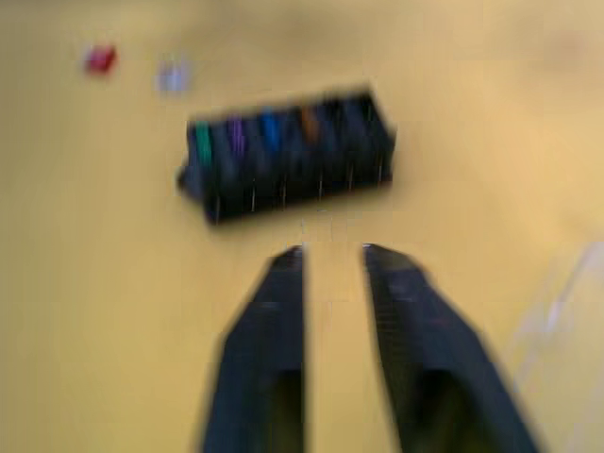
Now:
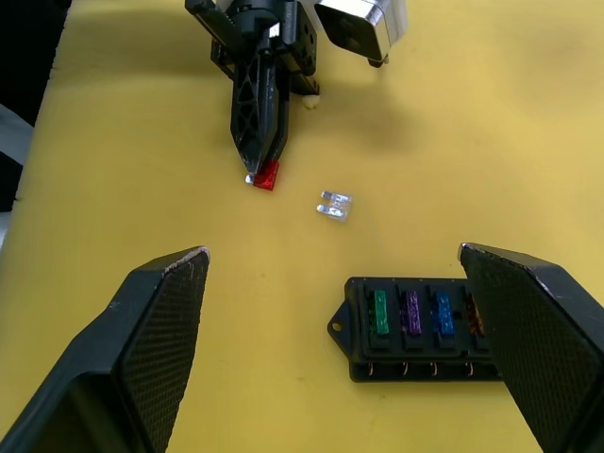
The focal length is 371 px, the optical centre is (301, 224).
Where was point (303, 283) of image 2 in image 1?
[148, 154]
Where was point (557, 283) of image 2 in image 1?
on the gripper
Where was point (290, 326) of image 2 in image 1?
[138, 195]
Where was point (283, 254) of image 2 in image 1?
[124, 132]
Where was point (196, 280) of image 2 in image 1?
on the gripper
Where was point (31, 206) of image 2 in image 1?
out of view
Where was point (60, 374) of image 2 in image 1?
on the gripper
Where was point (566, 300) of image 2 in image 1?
on the gripper
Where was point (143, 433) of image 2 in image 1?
on the gripper
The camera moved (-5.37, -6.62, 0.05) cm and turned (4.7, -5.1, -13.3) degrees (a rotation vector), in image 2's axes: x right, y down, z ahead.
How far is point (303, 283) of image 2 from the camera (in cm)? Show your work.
Same point in image 1: (148, 154)
Lens distortion: small
Without the rotation = (148, 154) rotated by (-4.7, 5.1, 13.3) degrees = (203, 158)
Disparity in y = 158 − 283 = -125 px
Pixels from centre = 158 − 224 = -66 px
Depth = (focal length × move down − pixels from centre × move ahead) / disparity = (371 × (-6.62) − (-66) × 0.05) / (-125) = (-2456.02 − (-3.3)) / (-125) = -2452.72 / (-125) = 19.6 cm
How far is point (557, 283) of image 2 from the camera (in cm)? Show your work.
Same point in image 1: it moves with the camera, so can't triangulate
Estimated depth ≈ 7.0 cm
